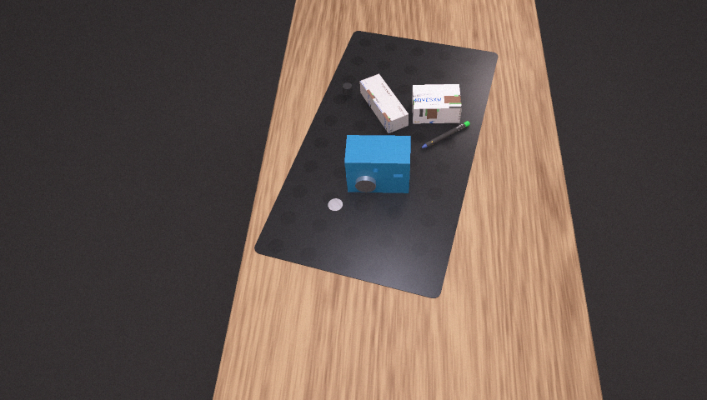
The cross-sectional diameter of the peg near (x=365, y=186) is 1.3 inches.
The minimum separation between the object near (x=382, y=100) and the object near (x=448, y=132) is 2.1 inches.
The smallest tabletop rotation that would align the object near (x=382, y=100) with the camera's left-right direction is 65 deg.
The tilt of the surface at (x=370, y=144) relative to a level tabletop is 0 deg.
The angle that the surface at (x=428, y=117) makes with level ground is 90 deg.
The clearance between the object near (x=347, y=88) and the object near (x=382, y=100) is 0.6 inches.
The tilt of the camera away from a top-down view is 34 deg.
